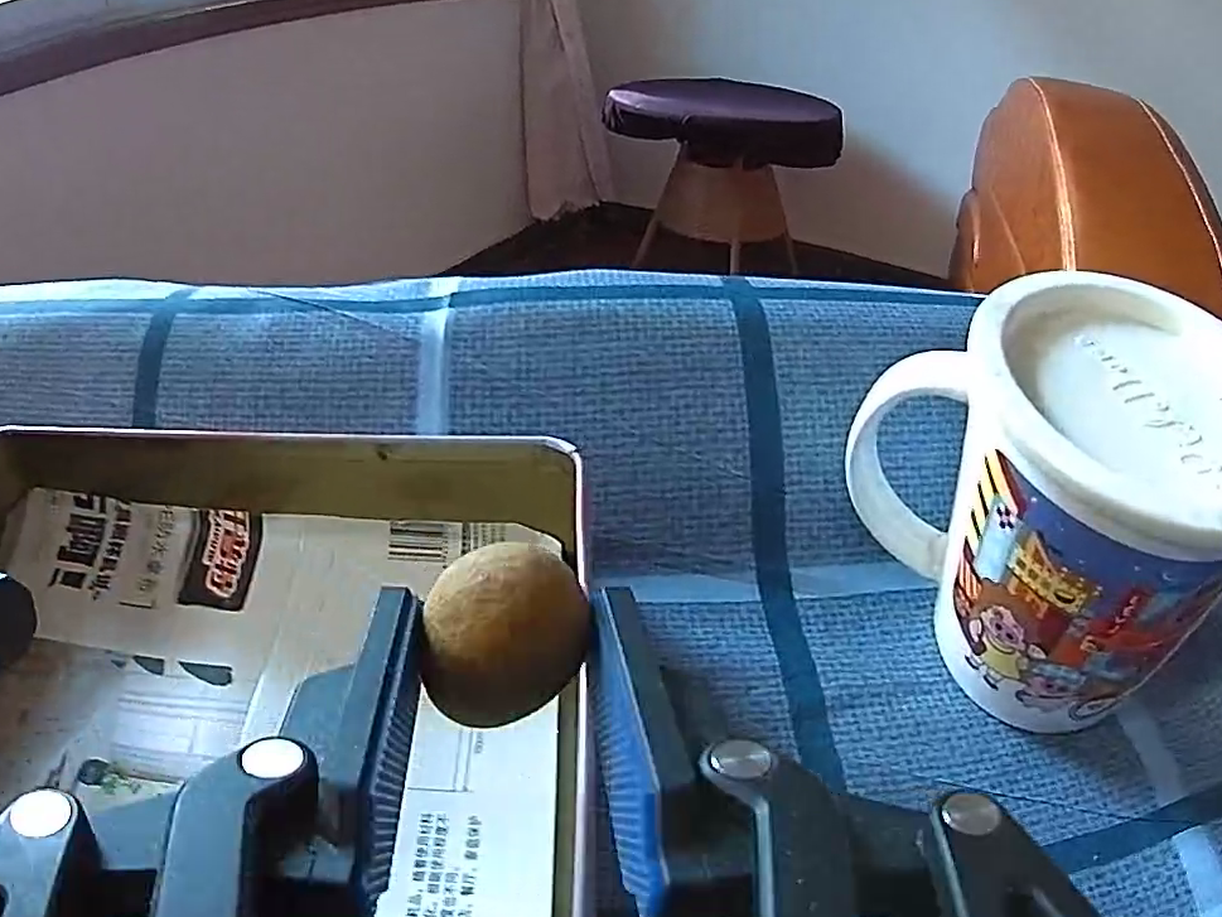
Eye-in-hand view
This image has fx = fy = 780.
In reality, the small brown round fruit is 2.5 cm wide.
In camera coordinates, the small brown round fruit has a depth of 10.8 cm.
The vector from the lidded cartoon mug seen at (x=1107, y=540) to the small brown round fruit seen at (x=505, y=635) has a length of 12.1 cm.
